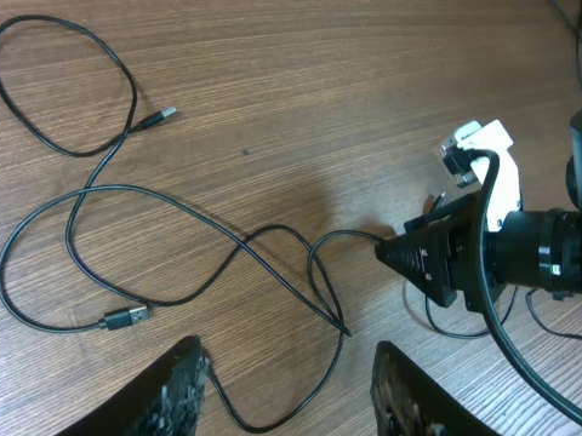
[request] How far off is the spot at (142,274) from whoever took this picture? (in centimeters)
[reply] The depth is 30.4 cm.
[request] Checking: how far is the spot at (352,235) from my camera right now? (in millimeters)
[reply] It's 382 mm away.
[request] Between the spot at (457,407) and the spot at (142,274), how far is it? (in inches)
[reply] Somewhere around 11.0 in.
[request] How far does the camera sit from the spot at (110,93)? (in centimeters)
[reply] The depth is 32.1 cm.
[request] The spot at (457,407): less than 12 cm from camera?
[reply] yep
